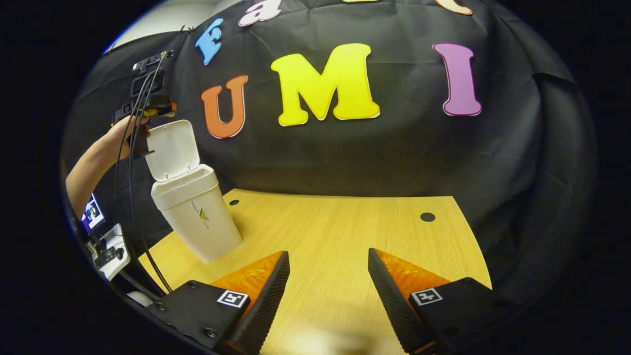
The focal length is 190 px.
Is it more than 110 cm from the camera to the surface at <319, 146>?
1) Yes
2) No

2

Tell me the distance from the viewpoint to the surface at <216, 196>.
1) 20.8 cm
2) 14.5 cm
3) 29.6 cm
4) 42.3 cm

4

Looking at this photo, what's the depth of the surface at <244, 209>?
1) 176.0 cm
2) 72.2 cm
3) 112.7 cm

2

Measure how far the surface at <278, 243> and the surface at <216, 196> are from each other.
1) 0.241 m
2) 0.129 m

1

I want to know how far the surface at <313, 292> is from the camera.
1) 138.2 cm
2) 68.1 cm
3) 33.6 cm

3

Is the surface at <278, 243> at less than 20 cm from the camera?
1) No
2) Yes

1

